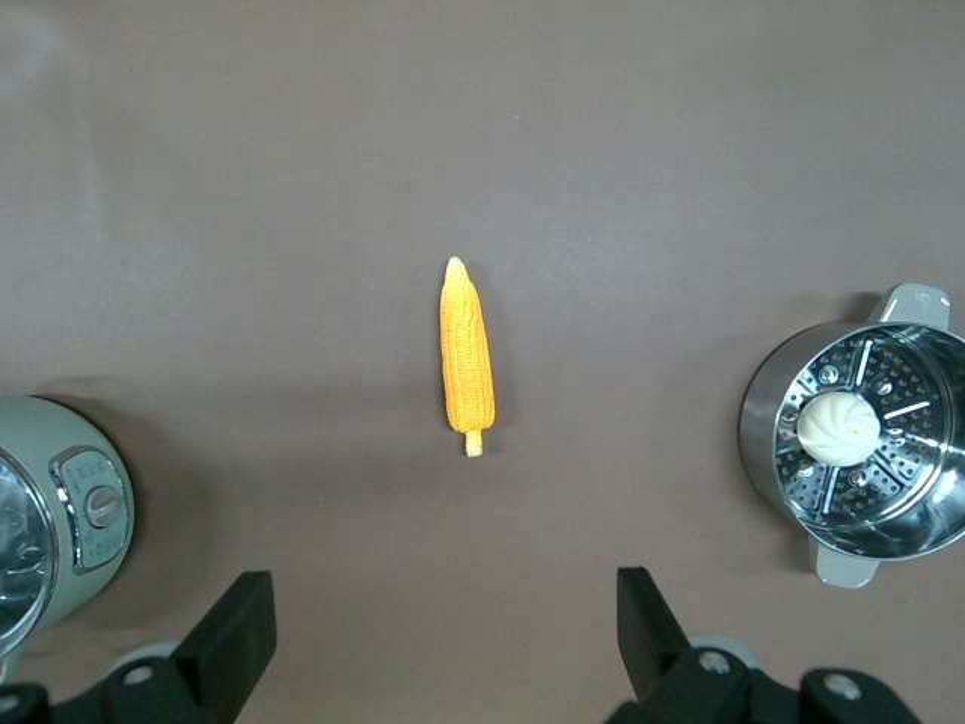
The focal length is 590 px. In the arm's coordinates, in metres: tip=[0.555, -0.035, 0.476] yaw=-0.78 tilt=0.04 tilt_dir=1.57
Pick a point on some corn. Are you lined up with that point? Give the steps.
Corn: at (468, 373)
Going straight down, the gripper lands at: (483, 385)
Offset right in the image: about -0.015 m
Offset up in the image: about 0.013 m
Image right, in the arm's axes = (cos(yaw), sin(yaw)) = (cos(-0.78), sin(-0.78)) = (0.711, -0.703)
Image up, in the arm's axes = (-sin(yaw), cos(yaw)) = (0.703, 0.711)
Move = offset right * image right + offset up * image up = -0.015 * (0.711, -0.703) + 0.013 * (0.703, 0.711) = (-0.002, 0.020) m
Target = tip + move = (0.555, -0.035) + (-0.002, 0.020) = (0.553, -0.015) m
Length of the move = sqrt((-0.002)^2 + 0.020^2) = 0.02010 m
Lined up (within 0.02 m)? 0.02010 >= 0.02, so no
